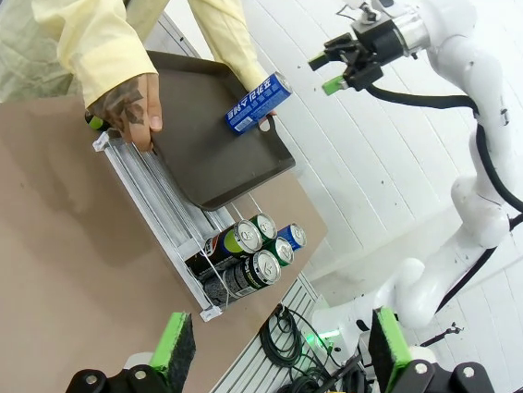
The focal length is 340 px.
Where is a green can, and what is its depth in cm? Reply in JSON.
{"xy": [281, 248], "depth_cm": 57.2}
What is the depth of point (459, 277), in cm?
74.3
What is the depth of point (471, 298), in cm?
172.0
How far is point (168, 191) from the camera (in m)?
0.639
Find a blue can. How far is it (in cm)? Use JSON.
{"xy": [261, 102], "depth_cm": 58.3}
